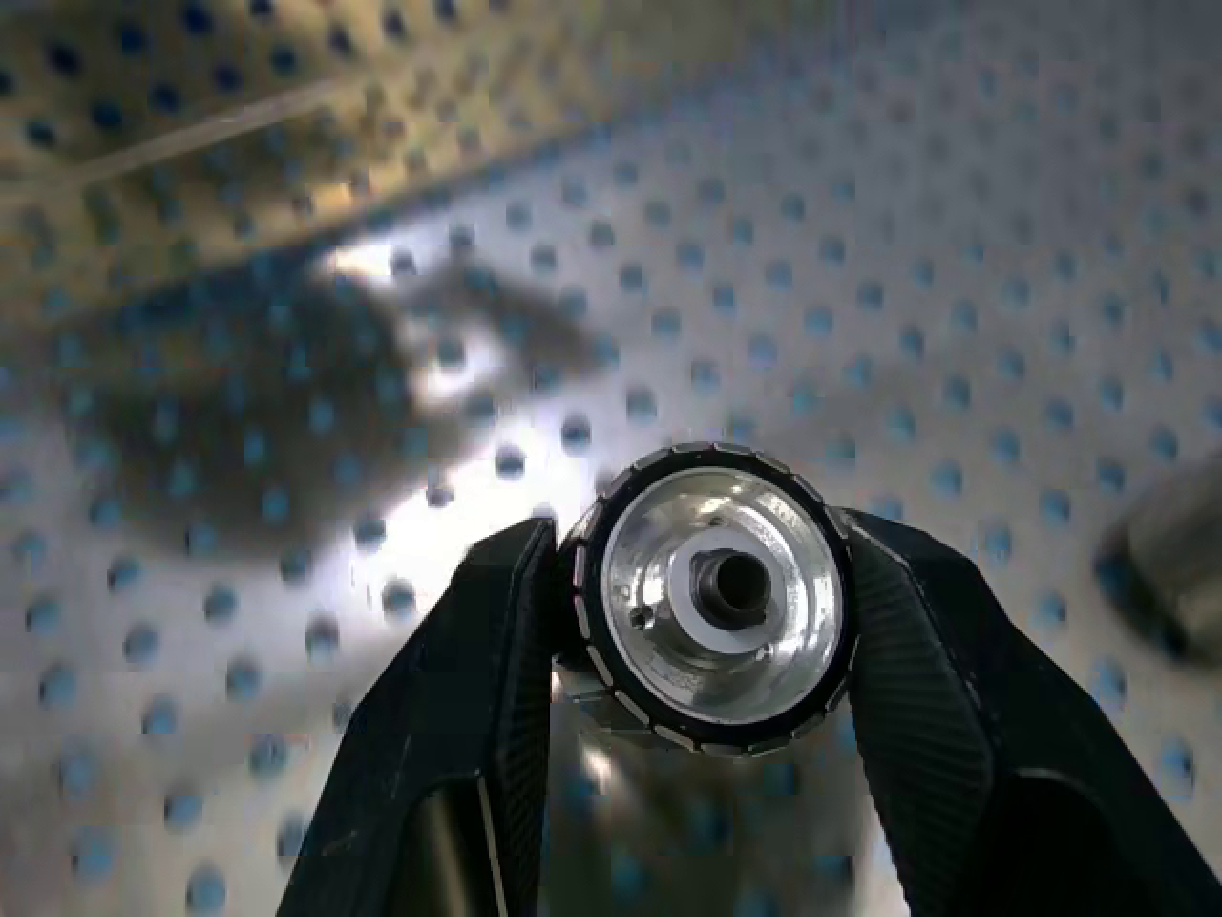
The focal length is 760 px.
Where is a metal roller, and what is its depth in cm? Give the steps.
Pixel: (716, 598)
Endpoints: (706, 749), (715, 444)
Span in the image = √((715 − 706)² + (749 − 444)²) = 305 px
True span ≈ 3.8 cm
Distance = focal length × true span / span in the image = 760 × 3.8 / 305 = 9.5 cm
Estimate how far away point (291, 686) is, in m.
0.13
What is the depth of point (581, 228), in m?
0.18
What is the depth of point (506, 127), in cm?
19.4
